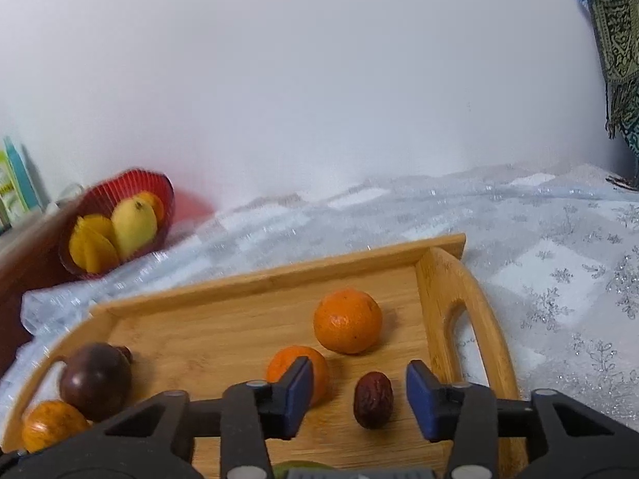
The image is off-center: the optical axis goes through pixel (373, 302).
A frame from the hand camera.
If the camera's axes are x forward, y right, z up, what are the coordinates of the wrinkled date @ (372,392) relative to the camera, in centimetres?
(18.9, 0.5, -6.0)
